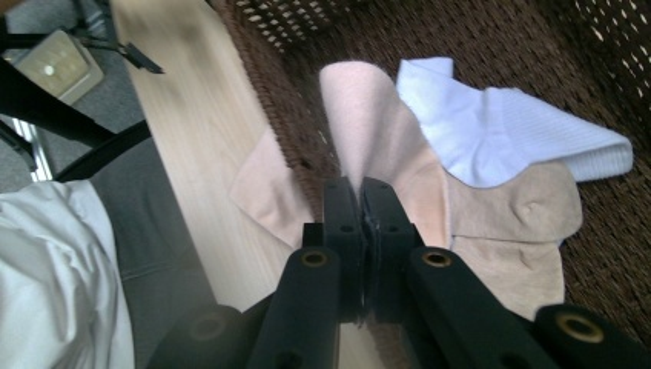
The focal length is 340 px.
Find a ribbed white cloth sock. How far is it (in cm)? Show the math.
Location: (496, 131)
Edge pixels: (484, 187), (525, 94)
Apparent span = √((525 - 484)² + (187 - 94)²) = 102 px
True span ≈ 8.2 cm
Depth = focal length · true span / apparent span = 340 · 8.2 / 102 = 27.3 cm
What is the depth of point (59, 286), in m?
0.370
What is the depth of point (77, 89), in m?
1.252
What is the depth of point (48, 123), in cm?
54.0
